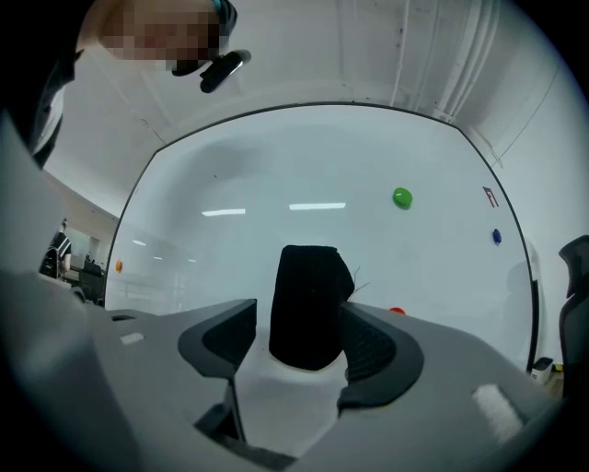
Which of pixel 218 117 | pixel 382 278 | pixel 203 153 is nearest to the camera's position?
pixel 382 278

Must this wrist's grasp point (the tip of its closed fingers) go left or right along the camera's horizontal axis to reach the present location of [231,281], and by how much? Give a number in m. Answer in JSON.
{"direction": "left", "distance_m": 0.075}

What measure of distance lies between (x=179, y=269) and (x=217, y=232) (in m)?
0.086

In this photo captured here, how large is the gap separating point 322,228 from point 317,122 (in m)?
0.265

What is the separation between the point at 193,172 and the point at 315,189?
27.2 cm

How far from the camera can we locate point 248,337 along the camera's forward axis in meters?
0.070

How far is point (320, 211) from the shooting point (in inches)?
7.15

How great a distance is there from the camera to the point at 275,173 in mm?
216

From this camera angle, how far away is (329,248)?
0.162 metres

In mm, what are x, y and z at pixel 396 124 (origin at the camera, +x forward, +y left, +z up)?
(251, -250, 271)

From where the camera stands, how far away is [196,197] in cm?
22.2

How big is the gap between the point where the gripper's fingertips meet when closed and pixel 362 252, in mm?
103

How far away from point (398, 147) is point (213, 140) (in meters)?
0.441

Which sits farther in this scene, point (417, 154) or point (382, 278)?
point (417, 154)

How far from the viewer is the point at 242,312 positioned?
0.219 feet

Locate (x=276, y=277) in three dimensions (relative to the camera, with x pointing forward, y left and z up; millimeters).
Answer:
(156, 23, -51)

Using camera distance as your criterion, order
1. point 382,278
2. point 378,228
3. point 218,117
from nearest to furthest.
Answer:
point 382,278 < point 378,228 < point 218,117

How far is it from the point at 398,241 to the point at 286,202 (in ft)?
0.525

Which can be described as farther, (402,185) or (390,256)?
(402,185)

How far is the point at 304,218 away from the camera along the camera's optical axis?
18.1 centimetres

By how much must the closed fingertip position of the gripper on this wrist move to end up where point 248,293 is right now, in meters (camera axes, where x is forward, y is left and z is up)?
(0.045, 0.049, -0.019)

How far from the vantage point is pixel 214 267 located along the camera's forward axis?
0.552ft

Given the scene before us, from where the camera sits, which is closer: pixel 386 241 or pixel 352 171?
pixel 386 241

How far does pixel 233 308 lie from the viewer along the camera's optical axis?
0.066 metres

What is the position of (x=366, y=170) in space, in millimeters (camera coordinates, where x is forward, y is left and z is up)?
(201, -114, 102)

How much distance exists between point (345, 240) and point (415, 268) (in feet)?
0.325

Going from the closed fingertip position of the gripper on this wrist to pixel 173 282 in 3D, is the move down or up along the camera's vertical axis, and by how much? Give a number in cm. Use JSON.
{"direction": "down", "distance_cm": 2.4}
